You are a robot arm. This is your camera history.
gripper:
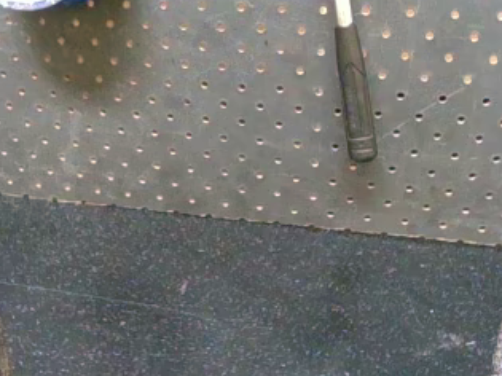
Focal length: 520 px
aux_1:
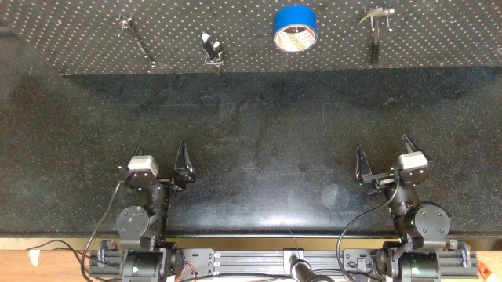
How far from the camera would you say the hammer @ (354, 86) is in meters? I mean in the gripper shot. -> 0.325 metres.
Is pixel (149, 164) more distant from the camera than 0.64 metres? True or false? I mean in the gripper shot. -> false
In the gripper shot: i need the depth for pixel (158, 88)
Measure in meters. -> Roughly 0.359 metres.
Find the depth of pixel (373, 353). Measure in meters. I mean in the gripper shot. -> Roughly 0.285 metres from the viewpoint.
